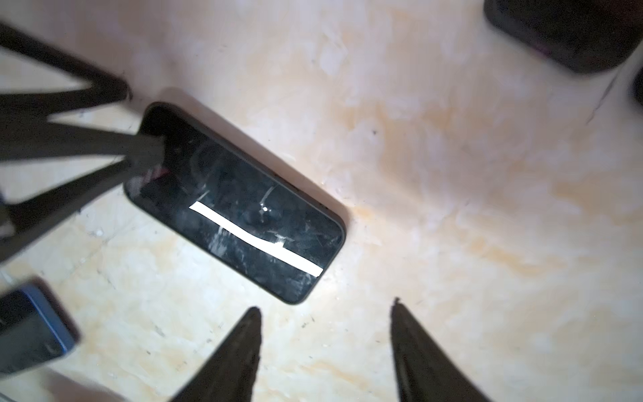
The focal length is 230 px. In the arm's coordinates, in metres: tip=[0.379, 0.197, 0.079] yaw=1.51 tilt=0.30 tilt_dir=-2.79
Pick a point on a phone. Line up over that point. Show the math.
Phone: at (211, 193)
Going straight down, the gripper lands at: (334, 258)
Gap right in the picture ≈ -0.084 m
Gap up in the picture ≈ 0.040 m
Picture right, in the arm's axes = (cos(yaw), sin(yaw)) = (cos(1.51), sin(1.51)) = (0.061, 0.998)
Picture up, in the arm's axes = (-sin(yaw), cos(yaw)) = (-0.998, 0.061)
Move = gap right * picture right + gap up * picture up = -0.084 * (0.061, 0.998) + 0.040 * (-0.998, 0.061) = (-0.045, -0.081) m
Goal = tip + move = (0.379, 0.197) + (-0.045, -0.081) = (0.334, 0.116) m
Distance to move = sqrt((-0.045)^2 + (-0.081)^2) = 0.093 m
Lined up to begin with (within 0.02 m)? 0.093 >= 0.02, so no
